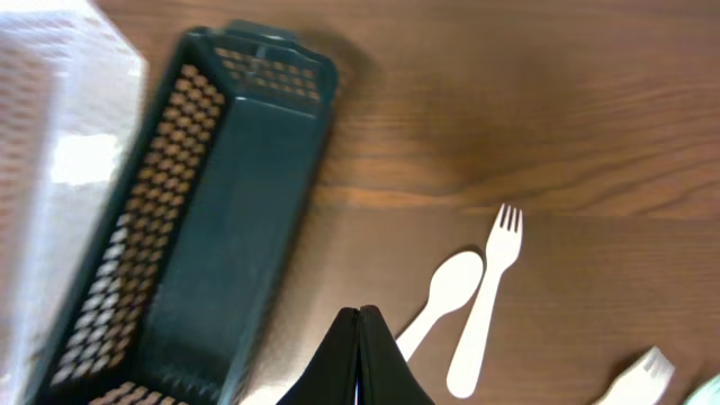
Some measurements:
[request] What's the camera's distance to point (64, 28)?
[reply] Approx. 309 millimetres.
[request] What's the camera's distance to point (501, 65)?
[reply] Approx. 341 millimetres.
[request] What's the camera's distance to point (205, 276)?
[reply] Approx. 318 millimetres.
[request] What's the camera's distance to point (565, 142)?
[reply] Approx. 323 millimetres.
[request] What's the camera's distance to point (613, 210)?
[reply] Approx. 309 millimetres.
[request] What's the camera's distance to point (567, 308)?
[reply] Approx. 297 millimetres.
